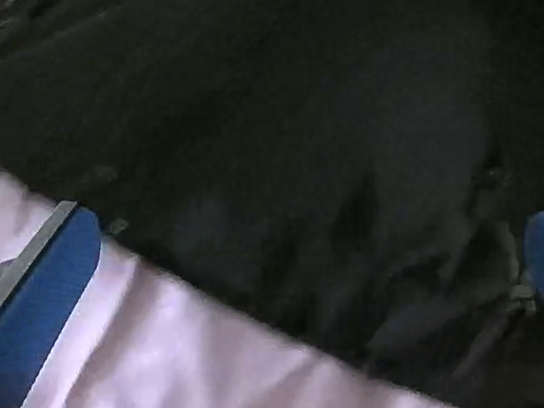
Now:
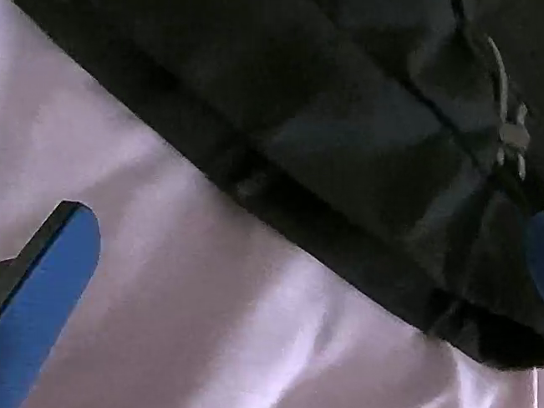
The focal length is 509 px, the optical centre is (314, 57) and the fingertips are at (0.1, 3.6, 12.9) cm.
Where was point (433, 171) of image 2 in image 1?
[467, 330]
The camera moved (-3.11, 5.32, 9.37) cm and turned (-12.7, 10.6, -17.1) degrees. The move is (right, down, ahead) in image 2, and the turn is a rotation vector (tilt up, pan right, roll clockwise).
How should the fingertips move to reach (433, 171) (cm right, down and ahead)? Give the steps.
In image 1: (467, 330)
Lens distortion: large, but it mostly cancels out here
Without the rotation = (467, 330) rotated by (12.7, -10.6, 17.1) degrees = (300, 210)
Shift in x = 300 - 433 = -133 px
Pixels from centre = 300 - 314 = -14 px
Depth = (focal length * move right - pixels from centre * move ahead) / shift = (509 * (-3.11) - (-14) * 9.37) / (-133) = (-1582.99 - (-131.18)) / (-133) = -1451.81 / (-133) = 10.9 cm
Right of the camera = (x - centre x) * depth / focal length = (433 - 314) * 10.9 / 509 = 2.5 cm
Down from the camera = (y - centre y) * depth / focal length = (171 - 57) * 10.9 / 509 = 2.4 cm
Offset = (right, down, depth) - fingertips = (2.5, 2.4, 10.9) - (0.1, 3.6, 12.9) = (2.4, -1.2, -2.0) cm
Would closing now pinch that exact spot? maybe
